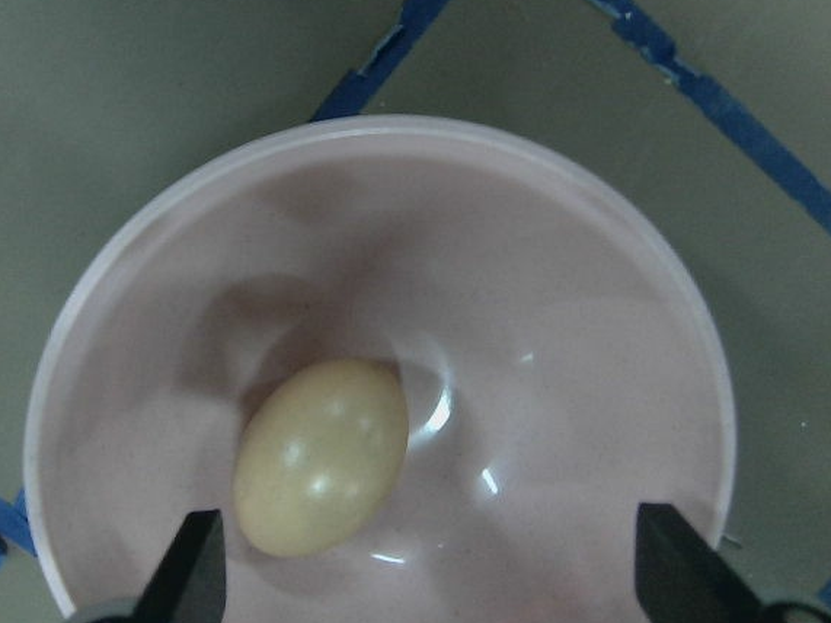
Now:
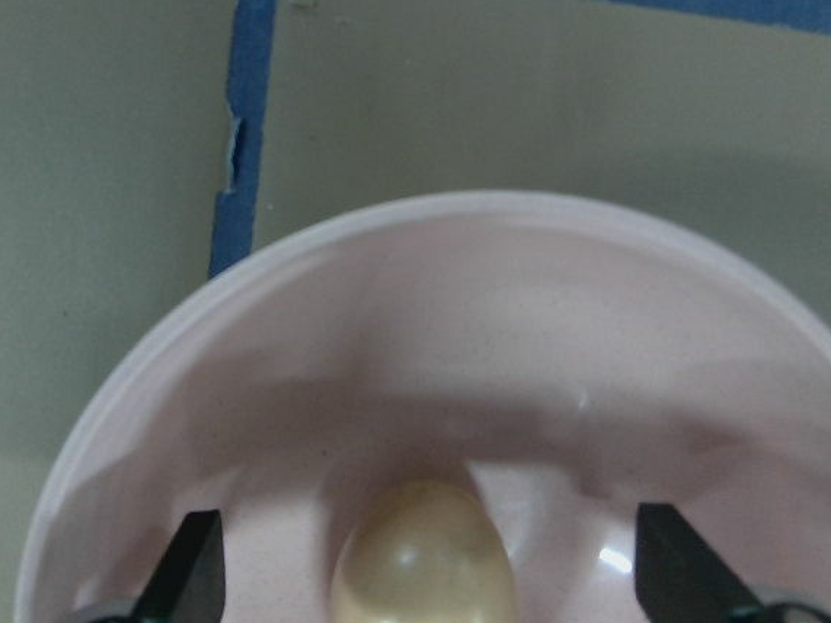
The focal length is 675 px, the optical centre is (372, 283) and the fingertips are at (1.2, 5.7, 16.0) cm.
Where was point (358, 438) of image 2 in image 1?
[337, 309]
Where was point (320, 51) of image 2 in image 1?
[491, 17]
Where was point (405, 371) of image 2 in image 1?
[408, 273]
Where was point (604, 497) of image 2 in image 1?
[505, 434]
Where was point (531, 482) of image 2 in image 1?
[455, 397]
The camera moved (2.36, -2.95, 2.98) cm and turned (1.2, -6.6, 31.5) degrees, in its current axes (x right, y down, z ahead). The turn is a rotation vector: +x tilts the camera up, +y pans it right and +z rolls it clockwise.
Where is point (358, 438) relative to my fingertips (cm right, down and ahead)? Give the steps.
Match in image 1: (337, 309)
Lens distortion: small
Corrected for the turn = (337, 309) rotated by (-1.2, 6.6, -31.5) degrees = (434, 316)
Disparity in y = 316 - 438 = -122 px
Pixels from centre = 316 - 283 = 33 px
Depth = (focal length × move down - pixels from centre × move ahead) / disparity = (675 × (-2.95) - 33 × 2.98) / (-122) = (-1991.25 - 98.34) / (-122) = -2089.59 / (-122) = 17.1 cm
Right of the camera = (x - centre x) × depth / focal length = (358 - 372) × 17.1 / 675 = -0.4 cm
Down from the camera = (y - centre y) × depth / focal length = (438 - 283) × 17.1 / 675 = 3.9 cm
Offset = (right, down, depth) - fingertips = (-0.4, 3.9, 17.1) - (1.2, 5.7, 16.0) = (-1.6, -1.8, 1.1) cm
Between the fingers? maybe
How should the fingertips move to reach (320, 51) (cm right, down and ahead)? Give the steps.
Match in image 1: (491, 17)
Lens distortion: small
Corrected for the turn = (491, 17) rotated by (-1.2, 6.6, -31.5) degrees = (412, -15)
Disparity in x = 412 - 320 = 92 px
Pixels from centre = 412 - 372 = 40 px
Depth = (focal length × move right - pixels from centre × move ahead) / disparity = (675 × 2.36 - 40 × 2.98) / 92 = (1593 - 119.2) / 92 = 1473.8 / 92 = 16.0 cm
Right of the camera = (x - centre x) × depth / focal length = (320 - 372) × 16.0 / 675 = -1.2 cm
Down from the camera = (y - centre y) × depth / focal length = (51 - 283) × 16.0 / 675 = -5.5 cm
Offset = (right, down, depth) - fingertips = (-1.2, -5.5, 16.0) - (1.2, 5.7, 16.0) = (-2.4, -11.2, 0.0) cm
Between the fingers? no
